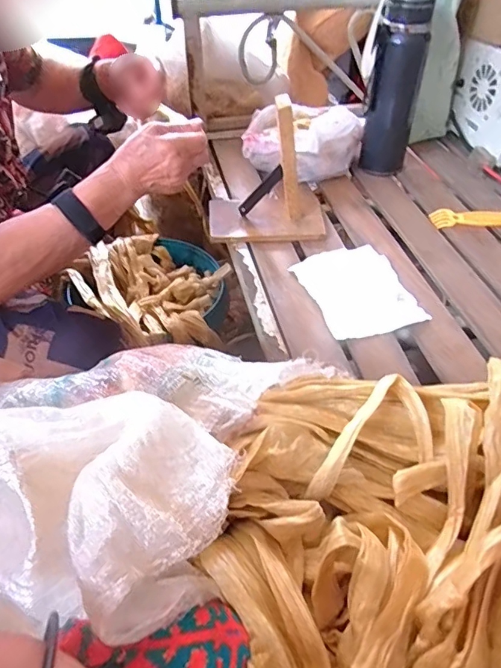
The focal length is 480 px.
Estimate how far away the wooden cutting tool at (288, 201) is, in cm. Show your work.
Edges: (278, 95), (278, 243)
True span across the view ≈ 20.8 cm
Apparent span = 243 − 95 = 148 px
Depth = focal length × true span / apparent span = 480 × 20.8 / 148 = 67.5 cm
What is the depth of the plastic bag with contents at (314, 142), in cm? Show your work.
Edges: (242, 143), (361, 145)
True span across the view ≈ 20.8 cm
Apparent span = √((361 − 242)² + (145 − 143)²) = 119 px
Depth = focal length × true span / apparent span = 480 × 20.8 / 119 = 83.9 cm
